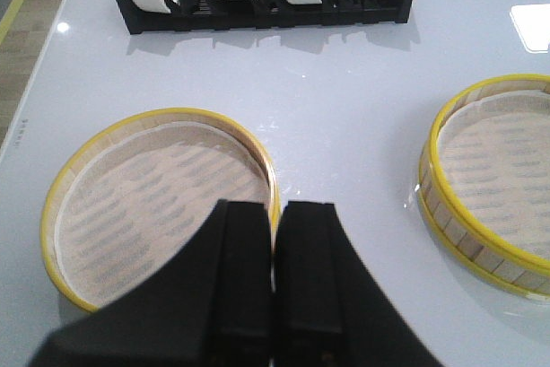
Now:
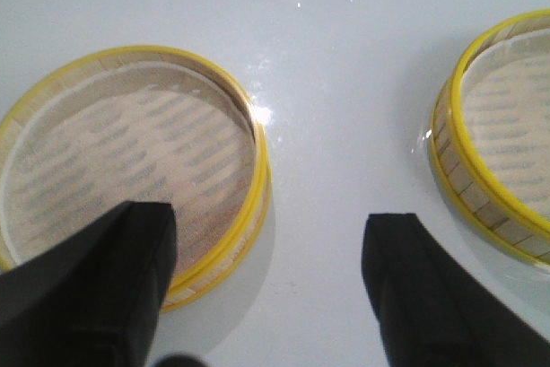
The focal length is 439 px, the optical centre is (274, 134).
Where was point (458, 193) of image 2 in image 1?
[442, 229]
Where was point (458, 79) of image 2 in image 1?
[436, 133]
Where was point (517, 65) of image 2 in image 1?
[487, 123]
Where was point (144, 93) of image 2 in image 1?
[176, 148]
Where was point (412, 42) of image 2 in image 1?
[399, 105]
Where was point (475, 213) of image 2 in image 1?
[457, 246]
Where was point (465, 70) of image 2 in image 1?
[441, 126]
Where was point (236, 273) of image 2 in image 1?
hidden
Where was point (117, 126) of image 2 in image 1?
[153, 175]
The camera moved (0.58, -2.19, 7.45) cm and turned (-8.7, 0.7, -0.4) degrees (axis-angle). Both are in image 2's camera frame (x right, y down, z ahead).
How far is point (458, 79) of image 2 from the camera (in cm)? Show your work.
Match in image 1: (436, 133)
Lens distortion: small
Without the rotation = (436, 133) rotated by (8.7, -0.7, 0.4) degrees = (432, 67)
Parallax in x = 432 − 458 = -26 px
Pixels from centre = 432 − 274 = 158 px
Depth = (focal length × move right − pixels from centre × move ahead) / parallax = (439 × 0.58 − 158 × 7.45) / (-26) = (254.62 − 1177.1) / (-26) = -922.48 / (-26) = 35.5 cm
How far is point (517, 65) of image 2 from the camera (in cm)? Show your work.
Match in image 1: (487, 123)
Lens distortion: small
Without the rotation = (487, 123) rotated by (8.7, -0.7, 0.4) degrees = (484, 57)
Parallax in x = 484 − 517 = -33 px
Pixels from centre = 484 − 274 = 210 px
Depth = (focal length × move right − pixels from centre × move ahead) / parallax = (439 × 0.58 − 210 × 7.45) / (-33) = (254.62 − 1564.5) / (-33) = -1309.88 / (-33) = 39.7 cm
